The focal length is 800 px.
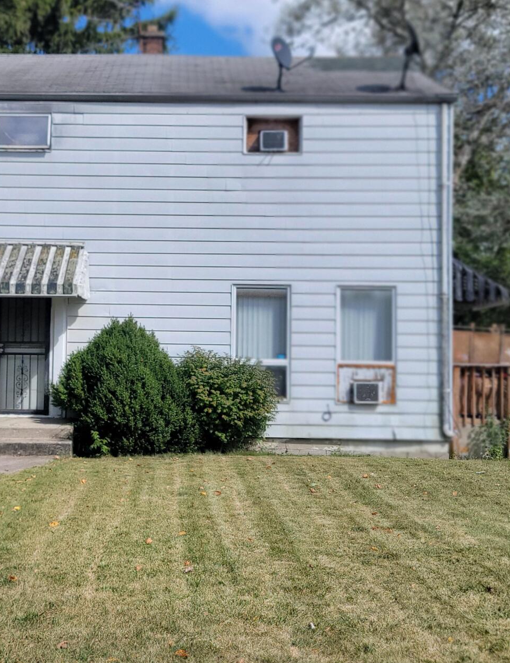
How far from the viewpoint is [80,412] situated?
34.5 feet

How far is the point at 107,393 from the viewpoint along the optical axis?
10.3 meters

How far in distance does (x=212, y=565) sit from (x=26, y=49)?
20.3 m

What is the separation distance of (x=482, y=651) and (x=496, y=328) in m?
13.5

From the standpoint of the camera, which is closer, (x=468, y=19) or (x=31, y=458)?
(x=31, y=458)

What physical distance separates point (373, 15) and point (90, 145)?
604 inches

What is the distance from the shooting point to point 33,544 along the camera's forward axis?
20.2 ft

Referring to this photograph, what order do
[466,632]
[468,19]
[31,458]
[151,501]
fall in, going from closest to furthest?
1. [466,632]
2. [151,501]
3. [31,458]
4. [468,19]

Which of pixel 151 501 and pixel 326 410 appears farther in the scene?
pixel 326 410

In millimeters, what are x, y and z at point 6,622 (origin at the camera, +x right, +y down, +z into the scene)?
(-1429, 1667, 4610)

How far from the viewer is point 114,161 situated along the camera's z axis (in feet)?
38.1

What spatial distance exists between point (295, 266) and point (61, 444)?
4.14 meters

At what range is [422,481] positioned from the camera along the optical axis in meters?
9.00

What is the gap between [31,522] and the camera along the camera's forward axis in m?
6.79

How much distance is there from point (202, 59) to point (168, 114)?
2.53 m

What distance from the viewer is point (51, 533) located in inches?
255

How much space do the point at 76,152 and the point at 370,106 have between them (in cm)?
441

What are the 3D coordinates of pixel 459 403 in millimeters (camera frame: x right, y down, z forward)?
(2983, 1039, 11861)

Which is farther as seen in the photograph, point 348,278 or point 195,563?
point 348,278

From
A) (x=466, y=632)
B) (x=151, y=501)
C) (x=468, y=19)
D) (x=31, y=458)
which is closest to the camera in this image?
(x=466, y=632)

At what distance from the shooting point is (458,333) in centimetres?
1478

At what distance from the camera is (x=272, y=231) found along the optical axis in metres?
11.6

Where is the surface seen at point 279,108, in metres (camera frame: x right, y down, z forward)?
(0.37, -3.31, 11.71)
